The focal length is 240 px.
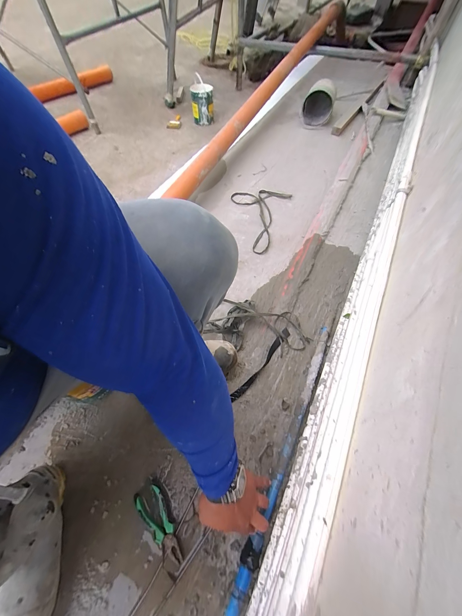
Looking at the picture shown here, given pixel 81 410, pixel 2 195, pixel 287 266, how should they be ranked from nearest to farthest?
pixel 2 195
pixel 81 410
pixel 287 266

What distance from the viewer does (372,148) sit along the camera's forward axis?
135.7 cm

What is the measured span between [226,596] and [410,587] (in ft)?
1.570

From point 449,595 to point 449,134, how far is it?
0.828 m

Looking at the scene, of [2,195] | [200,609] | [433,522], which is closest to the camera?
[2,195]

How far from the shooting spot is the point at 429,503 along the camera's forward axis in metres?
0.201

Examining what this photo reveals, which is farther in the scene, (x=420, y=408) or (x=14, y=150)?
(x=420, y=408)

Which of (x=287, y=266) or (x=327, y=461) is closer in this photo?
(x=327, y=461)

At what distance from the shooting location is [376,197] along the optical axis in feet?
3.506

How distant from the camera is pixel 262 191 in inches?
45.46

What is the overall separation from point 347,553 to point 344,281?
2.466ft

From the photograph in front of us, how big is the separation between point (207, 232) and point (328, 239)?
2.697ft

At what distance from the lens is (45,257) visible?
0.141 meters

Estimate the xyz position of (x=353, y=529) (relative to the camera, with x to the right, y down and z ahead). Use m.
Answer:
(0.143, 0.257, 0.283)

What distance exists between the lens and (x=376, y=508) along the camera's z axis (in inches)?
10.28

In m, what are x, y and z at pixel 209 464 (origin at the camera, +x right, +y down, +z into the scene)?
(-0.030, 0.219, 0.342)

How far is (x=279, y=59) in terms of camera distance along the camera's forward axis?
6.245ft

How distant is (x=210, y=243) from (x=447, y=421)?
11.46 inches

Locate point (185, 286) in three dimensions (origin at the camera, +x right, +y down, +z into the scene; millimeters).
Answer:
(-58, -28, 313)

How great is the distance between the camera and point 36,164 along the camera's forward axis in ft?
0.418

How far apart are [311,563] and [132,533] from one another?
1.369 ft

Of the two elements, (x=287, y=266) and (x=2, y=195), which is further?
(x=287, y=266)

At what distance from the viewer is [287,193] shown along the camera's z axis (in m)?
1.127
